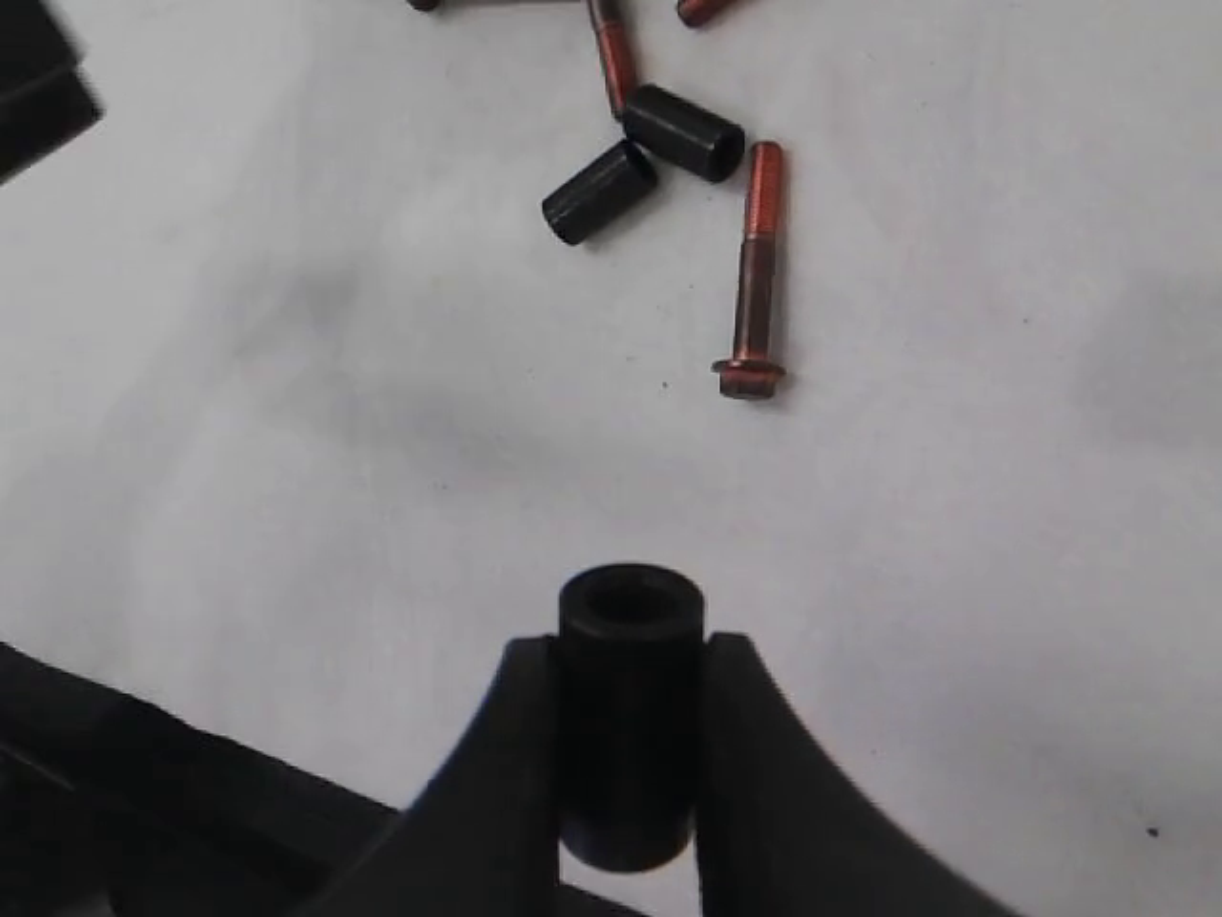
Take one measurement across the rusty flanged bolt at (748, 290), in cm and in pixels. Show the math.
True span ≈ 6.1 cm
Opposite edges: (748, 188), (748, 398)
Apparent span = 398 - 188 = 210 px
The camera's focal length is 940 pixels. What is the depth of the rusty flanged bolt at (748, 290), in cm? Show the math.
Depth = focal length · true span / apparent span = 940 · 6.1 / 210 = 27.3 cm
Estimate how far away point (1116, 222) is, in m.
0.23
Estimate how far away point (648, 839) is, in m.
0.11
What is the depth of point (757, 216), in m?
0.27
